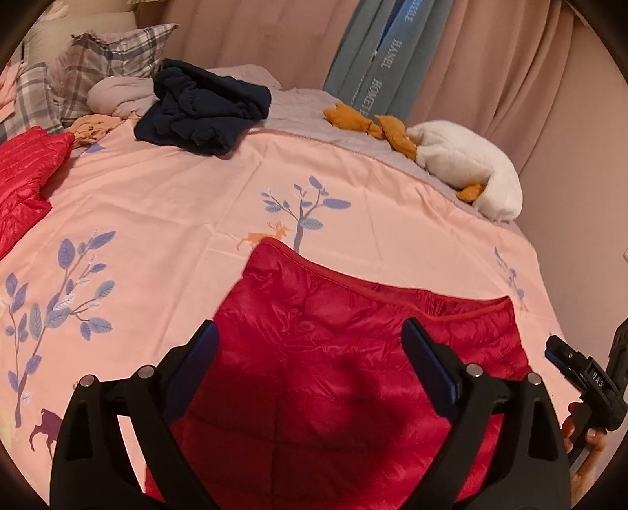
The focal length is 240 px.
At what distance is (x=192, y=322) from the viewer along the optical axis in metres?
0.206

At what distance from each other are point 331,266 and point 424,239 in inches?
10.01

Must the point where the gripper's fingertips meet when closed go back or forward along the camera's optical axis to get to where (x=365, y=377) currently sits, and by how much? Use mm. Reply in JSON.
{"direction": "forward", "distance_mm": 37}

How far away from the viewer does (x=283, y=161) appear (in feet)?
1.609

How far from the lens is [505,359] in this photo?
8.32 inches

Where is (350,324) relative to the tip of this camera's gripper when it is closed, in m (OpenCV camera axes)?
(0.032, 0.022, 0.061)

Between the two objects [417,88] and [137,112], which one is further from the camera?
[417,88]

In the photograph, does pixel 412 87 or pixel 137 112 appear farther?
pixel 412 87

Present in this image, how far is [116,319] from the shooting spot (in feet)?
0.571

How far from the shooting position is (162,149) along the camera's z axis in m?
0.394

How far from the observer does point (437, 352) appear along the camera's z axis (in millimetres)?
83

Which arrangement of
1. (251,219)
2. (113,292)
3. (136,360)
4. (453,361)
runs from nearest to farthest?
(453,361) → (136,360) → (113,292) → (251,219)

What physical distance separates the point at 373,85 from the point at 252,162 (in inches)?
35.90

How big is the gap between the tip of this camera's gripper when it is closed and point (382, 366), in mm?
94

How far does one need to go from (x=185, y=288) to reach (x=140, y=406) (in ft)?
0.654

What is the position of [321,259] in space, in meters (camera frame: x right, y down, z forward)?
(0.014, 0.006, 0.327)

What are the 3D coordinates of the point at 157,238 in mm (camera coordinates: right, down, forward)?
(-194, -21, 260)

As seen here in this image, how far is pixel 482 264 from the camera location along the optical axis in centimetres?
48.1

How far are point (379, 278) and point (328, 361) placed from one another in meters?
0.190

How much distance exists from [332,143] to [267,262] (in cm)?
40.5

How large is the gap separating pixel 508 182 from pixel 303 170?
650 millimetres

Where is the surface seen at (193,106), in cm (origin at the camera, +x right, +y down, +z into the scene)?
(-23.8, -30.2, 37.9)

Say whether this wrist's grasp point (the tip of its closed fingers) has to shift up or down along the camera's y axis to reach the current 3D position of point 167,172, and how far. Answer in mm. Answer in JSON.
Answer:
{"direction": "up", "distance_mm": 181}

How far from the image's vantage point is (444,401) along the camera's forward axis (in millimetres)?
65

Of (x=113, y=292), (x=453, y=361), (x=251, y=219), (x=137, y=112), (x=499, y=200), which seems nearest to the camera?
(x=453, y=361)

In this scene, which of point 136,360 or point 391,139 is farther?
point 391,139

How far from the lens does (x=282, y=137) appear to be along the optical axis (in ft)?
1.585
